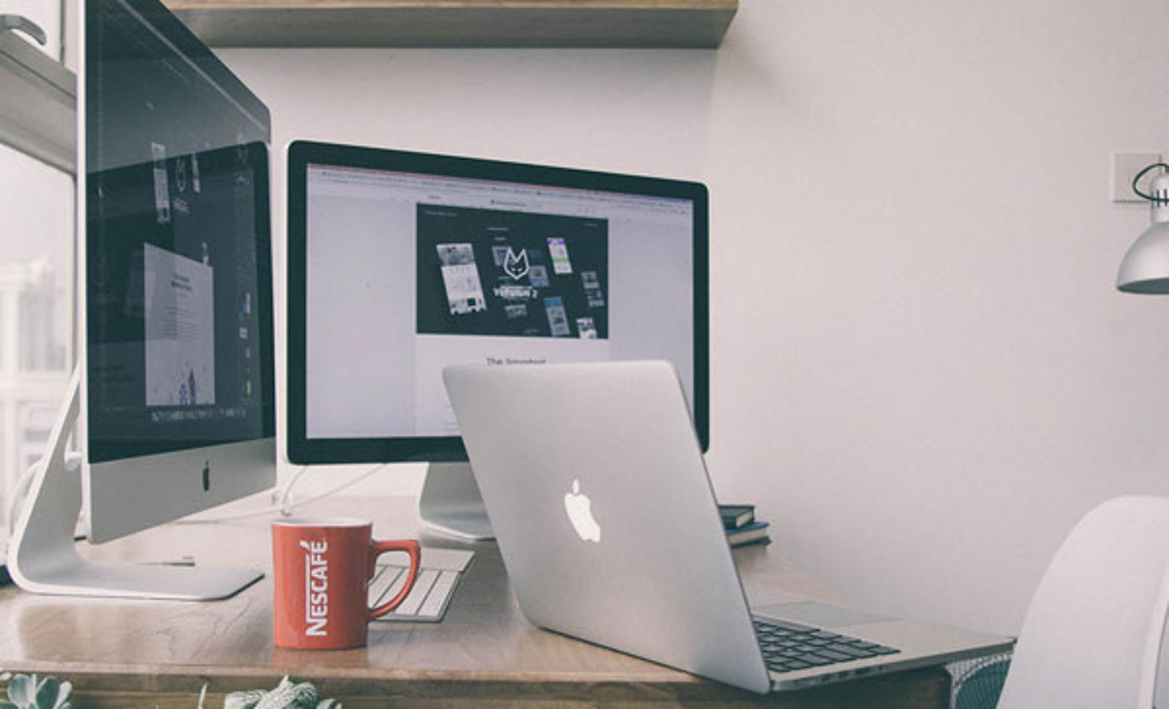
Query: In three-dimensional space, how far apart are the macbook laptop at pixel (x=651, y=534) and the white keyboard at pixel (x=423, y=589)?
Result: 0.37 meters
Query: Which is farther out, the macbook laptop or the surface at (x=949, y=324)?
Result: The surface at (x=949, y=324)
Query: For this image, determine the depth of the white keyboard at pixel (x=423, y=589).
Result: 1.48 meters
Query: Distance from the imac desktop monitor at pixel (x=472, y=291) to the surface at (x=688, y=110)?
Result: 0.69 meters
